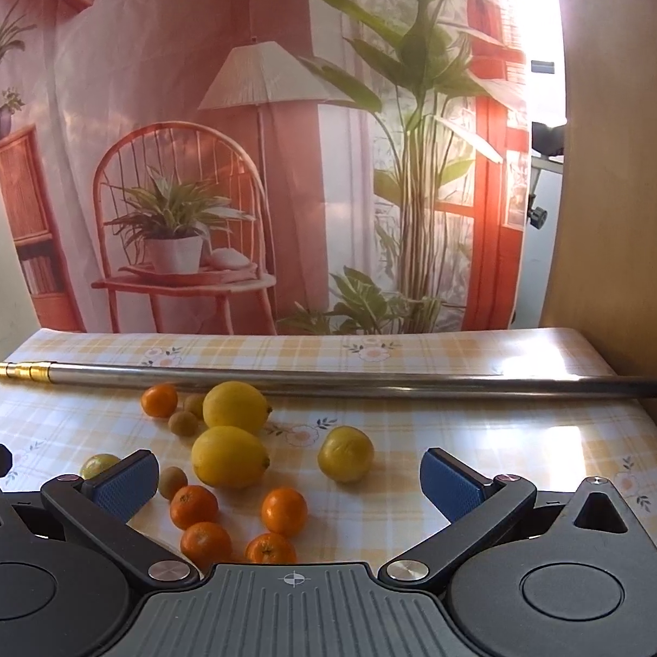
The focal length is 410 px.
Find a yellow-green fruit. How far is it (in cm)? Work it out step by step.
Pixel: (227, 456)
Opposite edges: (191, 457), (268, 457)
Span in pixels = 268 − 191 = 77 px
True span ≈ 6.4 cm
Distance from the camera = focal length × true span / span in pixels = 410 × 6.4 / 77 = 34.1 cm
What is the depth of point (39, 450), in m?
0.388
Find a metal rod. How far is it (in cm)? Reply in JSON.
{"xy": [279, 383], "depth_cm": 43.2}
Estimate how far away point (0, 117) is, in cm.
69.9
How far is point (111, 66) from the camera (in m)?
0.616
